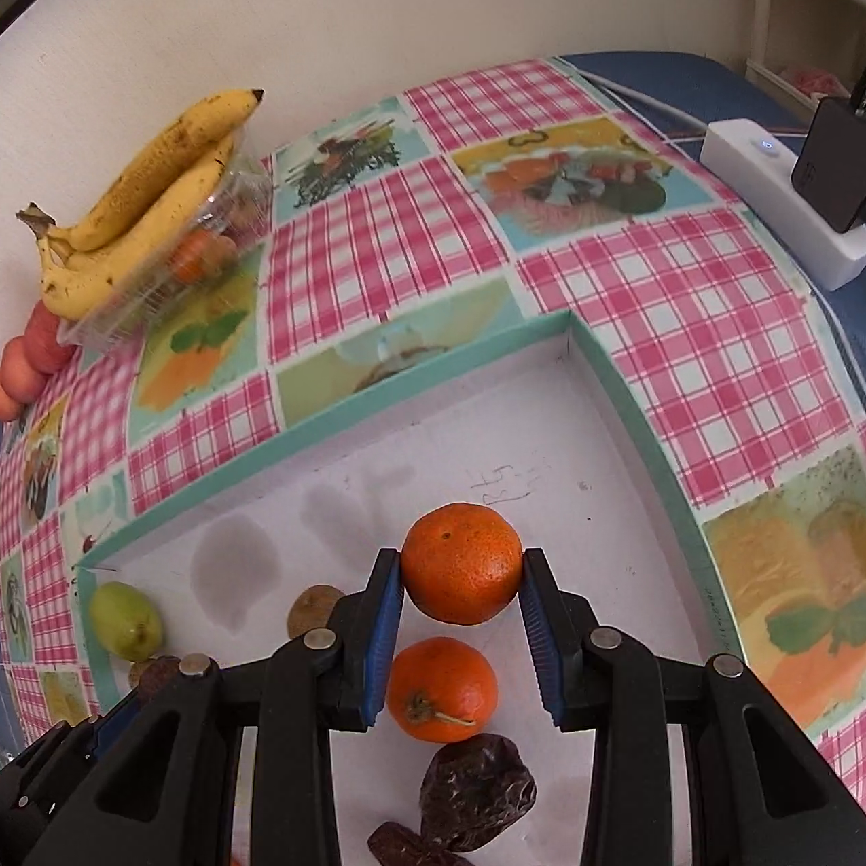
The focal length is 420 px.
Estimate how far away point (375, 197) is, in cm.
21.5
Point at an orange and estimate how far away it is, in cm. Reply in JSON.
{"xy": [460, 555], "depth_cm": 10.7}
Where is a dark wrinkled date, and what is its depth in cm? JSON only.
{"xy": [479, 788], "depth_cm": 9.4}
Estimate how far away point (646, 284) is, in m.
0.154
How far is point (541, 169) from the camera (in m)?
0.189
